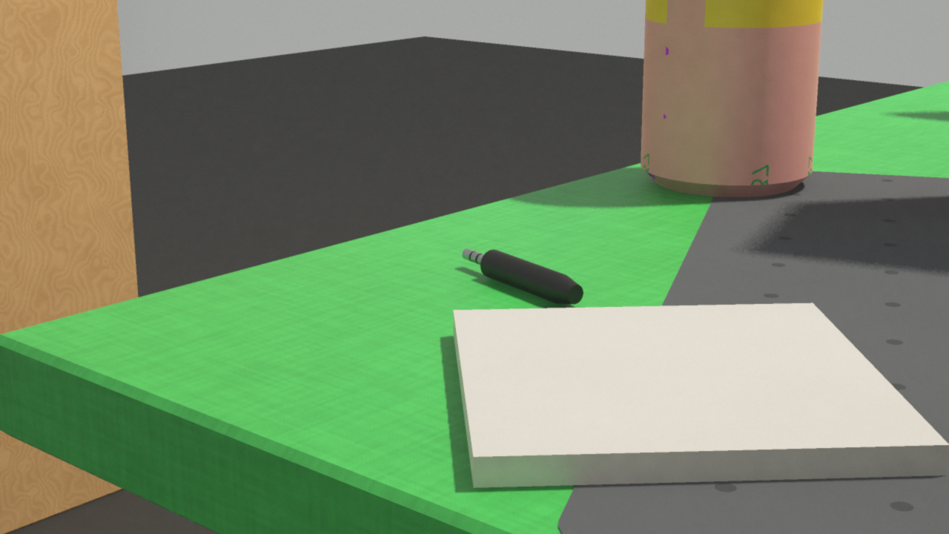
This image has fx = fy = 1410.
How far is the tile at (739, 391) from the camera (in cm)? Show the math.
Actual size ≈ 9.8 cm
Edges: (462, 399), (893, 387)
Size in the image = √((893 − 462)² + (399 − 387)²) = 431 px
Depth = focal length × actual size ÷ size in the image = 1410 × 9.8 ÷ 431 = 32.1 cm
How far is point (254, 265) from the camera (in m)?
2.86
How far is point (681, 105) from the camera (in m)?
0.53
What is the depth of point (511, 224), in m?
0.50
